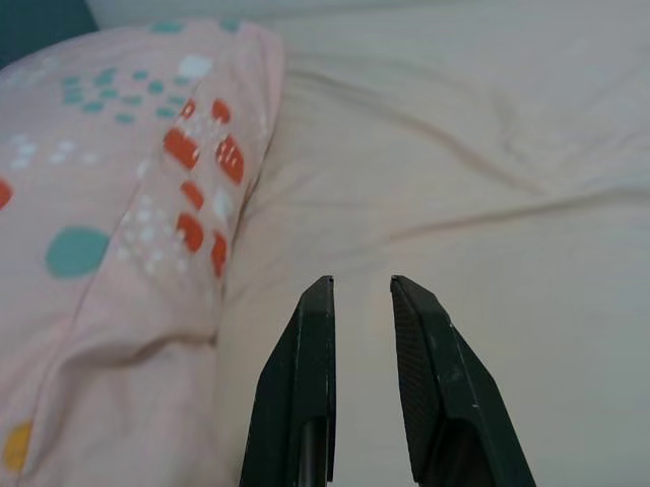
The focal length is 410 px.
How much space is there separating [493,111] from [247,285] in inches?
14.10

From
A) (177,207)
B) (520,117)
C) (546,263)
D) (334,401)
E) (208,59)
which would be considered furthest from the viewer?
(520,117)

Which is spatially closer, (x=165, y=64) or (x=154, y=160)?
(x=154, y=160)

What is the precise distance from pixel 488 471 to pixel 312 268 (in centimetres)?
28.9

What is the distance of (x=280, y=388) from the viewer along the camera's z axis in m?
0.073

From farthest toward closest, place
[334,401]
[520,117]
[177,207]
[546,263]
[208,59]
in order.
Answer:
1. [520,117]
2. [208,59]
3. [546,263]
4. [177,207]
5. [334,401]

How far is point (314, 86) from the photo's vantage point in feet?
1.910

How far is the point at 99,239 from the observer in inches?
8.16

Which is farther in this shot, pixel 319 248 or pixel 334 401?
pixel 319 248

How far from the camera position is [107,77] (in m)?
0.321

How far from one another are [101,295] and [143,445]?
0.225 ft

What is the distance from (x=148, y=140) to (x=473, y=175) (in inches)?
11.71

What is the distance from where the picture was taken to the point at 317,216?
39.4 cm

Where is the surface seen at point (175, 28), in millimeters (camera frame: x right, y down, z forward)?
(-157, -221, 436)

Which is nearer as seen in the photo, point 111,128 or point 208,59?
point 111,128

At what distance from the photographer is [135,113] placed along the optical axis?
291 mm

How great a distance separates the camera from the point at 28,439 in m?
0.149

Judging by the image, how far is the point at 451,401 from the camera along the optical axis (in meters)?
0.069

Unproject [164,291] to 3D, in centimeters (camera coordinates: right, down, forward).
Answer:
(-8.5, 2.9, 21.9)

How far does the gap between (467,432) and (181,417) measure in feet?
0.540

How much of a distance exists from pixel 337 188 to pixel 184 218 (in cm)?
18.7

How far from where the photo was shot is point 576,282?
1.002 ft

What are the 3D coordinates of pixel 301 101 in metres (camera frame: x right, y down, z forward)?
(-0.030, -0.181, 0.552)
